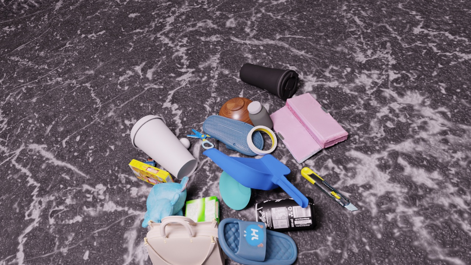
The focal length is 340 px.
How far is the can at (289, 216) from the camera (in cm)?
86.3
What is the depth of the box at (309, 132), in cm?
107.2
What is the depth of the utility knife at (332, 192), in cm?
91.9
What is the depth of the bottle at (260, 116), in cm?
108.6
